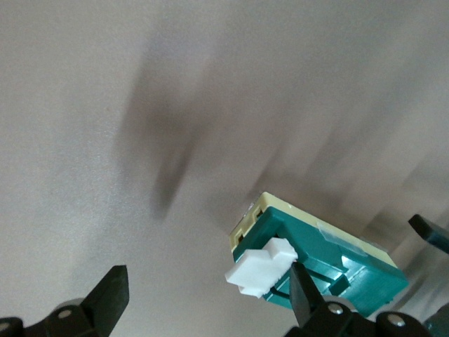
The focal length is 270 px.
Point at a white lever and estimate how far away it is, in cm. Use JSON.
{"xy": [262, 270], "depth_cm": 14.4}
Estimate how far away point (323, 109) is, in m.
0.15
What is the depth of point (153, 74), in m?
0.14
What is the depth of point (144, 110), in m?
0.15
